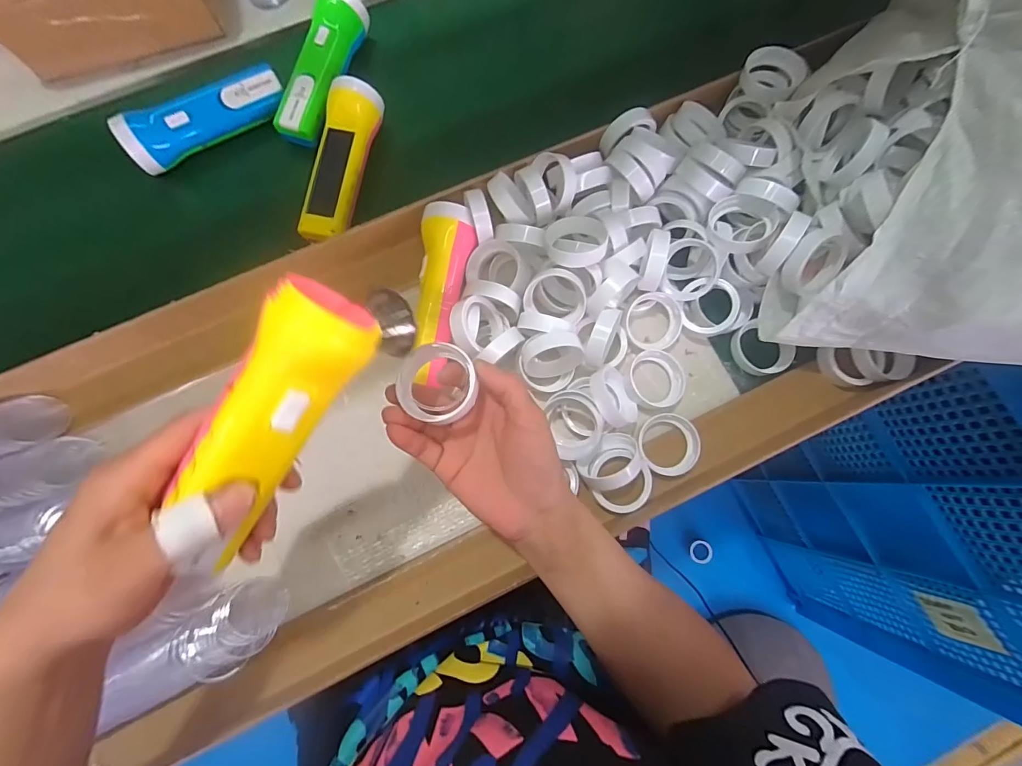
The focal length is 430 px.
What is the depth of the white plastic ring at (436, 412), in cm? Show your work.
Edges: (394, 384), (478, 384)
True size ≈ 5.7 cm
Apparent size = 478 − 394 = 84 px
Distance from the camera = focal length × true size / apparent size = 430 × 5.7 / 84 = 29.2 cm
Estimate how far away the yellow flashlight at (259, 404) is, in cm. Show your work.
Edges: (380, 328), (214, 569)
True size ≈ 14.2 cm
Apparent size = √((380 − 214)² + (569 − 328)²) = 293 px
Distance from the camera = focal length × true size / apparent size = 430 × 14.2 / 293 = 20.8 cm
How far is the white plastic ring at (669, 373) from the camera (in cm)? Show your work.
Edges: (656, 350), (656, 410)
True size ≈ 5.5 cm
Apparent size = 410 − 350 = 60 px
Distance from the camera = focal length × true size / apparent size = 430 × 5.5 / 60 = 39.4 cm
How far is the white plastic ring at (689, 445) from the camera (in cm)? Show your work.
Edges: (669, 413), (669, 477)
True size ≈ 5.8 cm
Apparent size = 477 − 413 = 64 px
Distance from the camera = focal length × true size / apparent size = 430 × 5.8 / 64 = 39.0 cm
